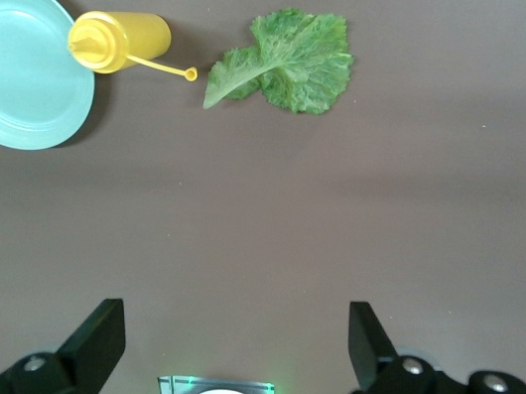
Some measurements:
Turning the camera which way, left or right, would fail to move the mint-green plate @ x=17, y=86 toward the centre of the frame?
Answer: right
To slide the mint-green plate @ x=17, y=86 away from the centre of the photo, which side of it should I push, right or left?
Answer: right
